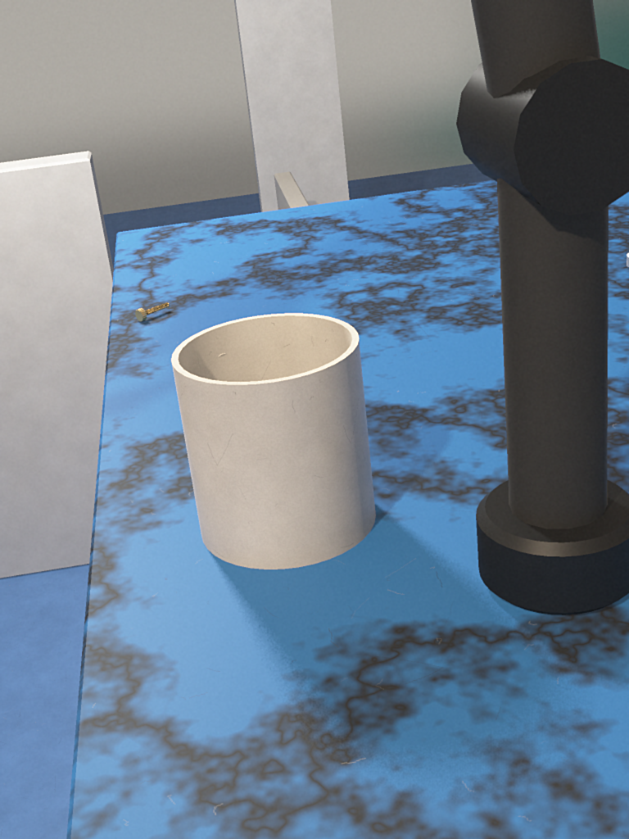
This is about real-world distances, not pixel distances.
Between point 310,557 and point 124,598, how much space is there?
0.087 meters

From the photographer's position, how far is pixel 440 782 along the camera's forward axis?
38.6cm

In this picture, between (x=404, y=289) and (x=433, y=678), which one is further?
(x=404, y=289)

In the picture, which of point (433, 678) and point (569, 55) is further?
point (433, 678)

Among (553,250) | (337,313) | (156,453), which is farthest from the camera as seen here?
(337,313)

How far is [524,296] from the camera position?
0.423 m

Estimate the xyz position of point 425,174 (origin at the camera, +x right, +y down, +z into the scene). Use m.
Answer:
(0.480, -1.061, 4.871)

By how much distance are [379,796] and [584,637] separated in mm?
116

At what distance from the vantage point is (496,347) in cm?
73.4

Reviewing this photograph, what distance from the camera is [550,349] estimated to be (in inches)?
16.83

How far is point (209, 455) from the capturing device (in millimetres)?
507

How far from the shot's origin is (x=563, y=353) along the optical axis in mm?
427

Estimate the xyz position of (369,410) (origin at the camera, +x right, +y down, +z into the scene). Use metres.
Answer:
(0.033, -0.006, 0.668)

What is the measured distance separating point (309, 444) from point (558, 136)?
0.178m

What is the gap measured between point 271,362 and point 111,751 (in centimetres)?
21.9

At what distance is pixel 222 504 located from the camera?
0.515 metres

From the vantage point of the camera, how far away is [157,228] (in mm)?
1104
